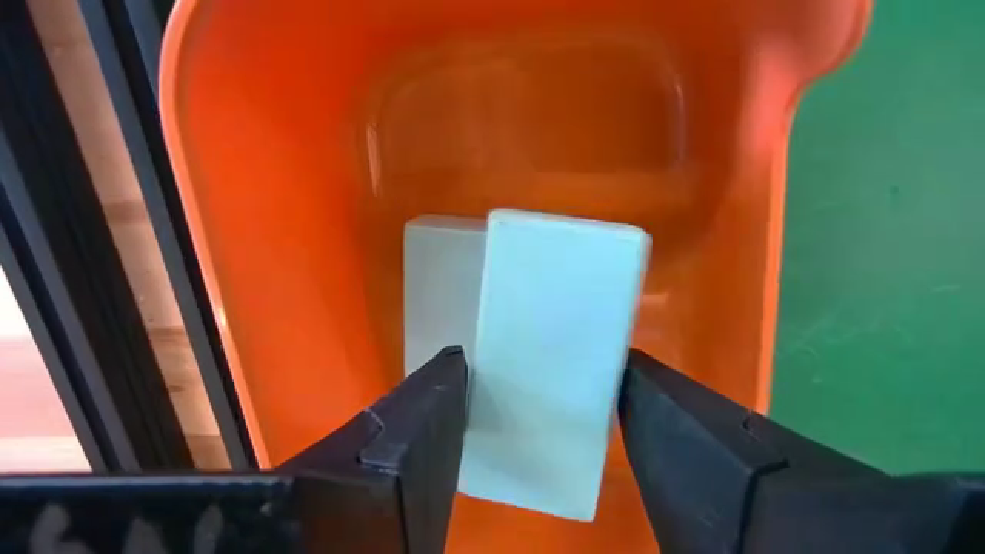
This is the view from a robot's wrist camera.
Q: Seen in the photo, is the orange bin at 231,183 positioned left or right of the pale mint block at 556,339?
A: Left.
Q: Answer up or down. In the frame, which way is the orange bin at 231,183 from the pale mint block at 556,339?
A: Up.
